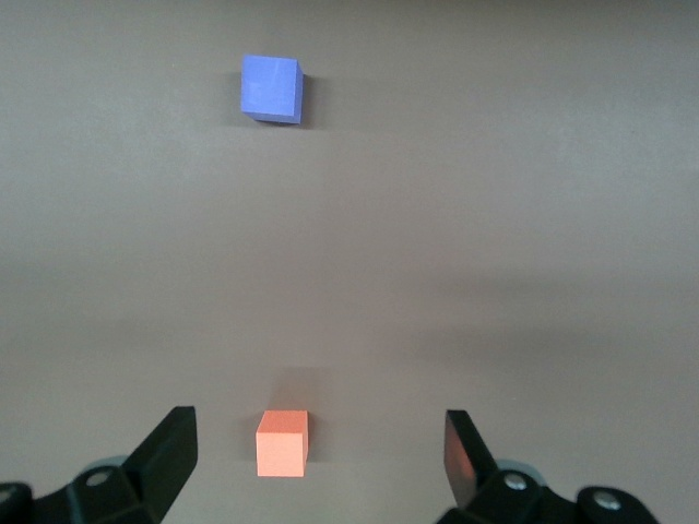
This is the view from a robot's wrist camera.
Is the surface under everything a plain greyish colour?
Yes, the surface is plain and greyish.
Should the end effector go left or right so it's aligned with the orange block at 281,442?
left
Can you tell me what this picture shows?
A blue block and an orange block sit apart on a plain grey surface, with the black fingers of a gripper at the lower left and lower right.
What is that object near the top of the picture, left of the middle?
It is a blue block.
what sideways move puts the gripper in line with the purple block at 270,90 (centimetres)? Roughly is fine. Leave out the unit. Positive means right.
-8
